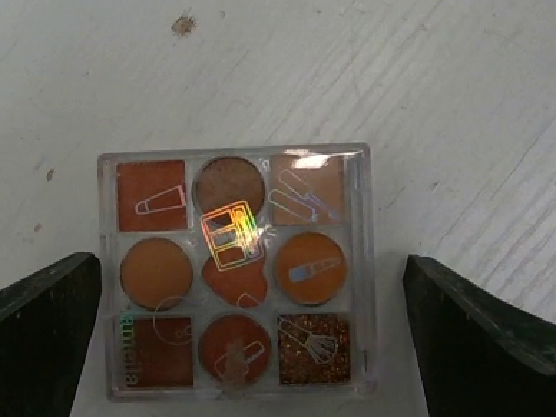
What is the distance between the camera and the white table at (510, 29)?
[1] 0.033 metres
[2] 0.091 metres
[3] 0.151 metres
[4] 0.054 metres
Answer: 3
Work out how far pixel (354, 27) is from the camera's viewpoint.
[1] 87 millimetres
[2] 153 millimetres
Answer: 2
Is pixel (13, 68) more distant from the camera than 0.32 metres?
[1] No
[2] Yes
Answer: 1
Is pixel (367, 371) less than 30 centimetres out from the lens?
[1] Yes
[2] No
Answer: 1
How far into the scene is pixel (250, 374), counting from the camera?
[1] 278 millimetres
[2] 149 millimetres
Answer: 2
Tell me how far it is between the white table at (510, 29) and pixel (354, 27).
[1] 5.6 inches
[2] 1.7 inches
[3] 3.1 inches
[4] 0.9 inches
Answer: 2
